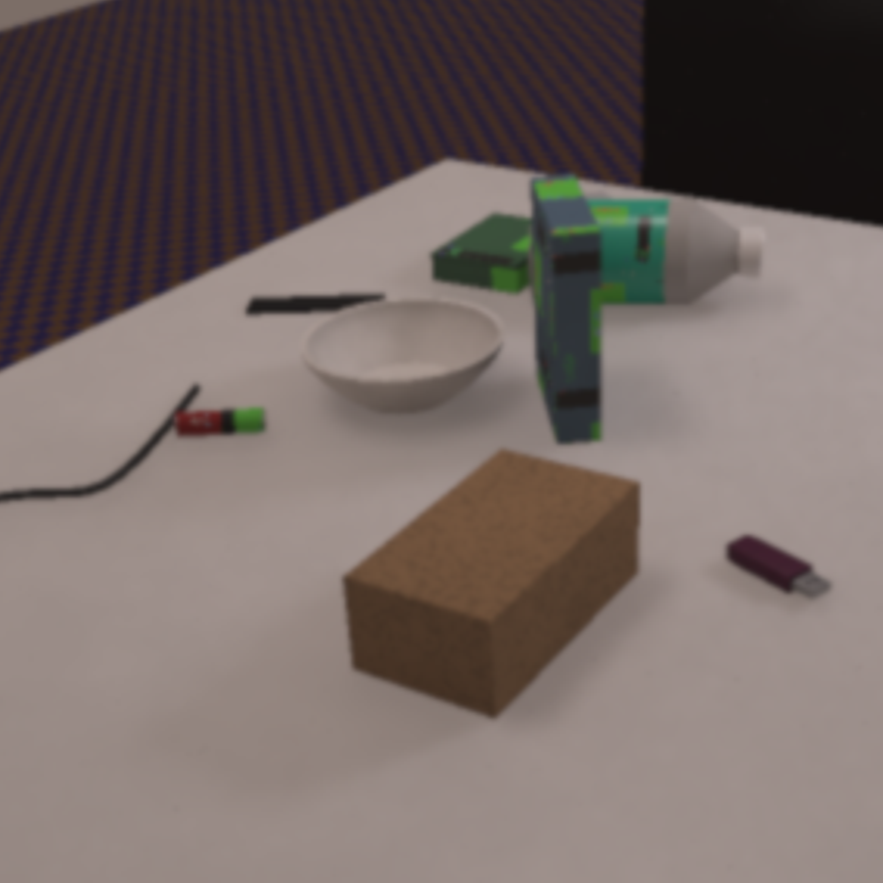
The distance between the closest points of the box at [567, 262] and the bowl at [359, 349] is 2 cm.
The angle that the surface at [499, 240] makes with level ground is 0°.
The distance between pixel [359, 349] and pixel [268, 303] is 13 cm.
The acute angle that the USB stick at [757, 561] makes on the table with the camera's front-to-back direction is 35°.
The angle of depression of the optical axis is 27°.
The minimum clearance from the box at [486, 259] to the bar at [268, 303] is 4 cm.
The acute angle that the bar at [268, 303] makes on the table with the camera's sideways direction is 5°.
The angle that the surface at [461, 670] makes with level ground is 90°.
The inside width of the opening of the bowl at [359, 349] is 11 cm.
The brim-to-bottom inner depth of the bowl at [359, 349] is 3 cm.
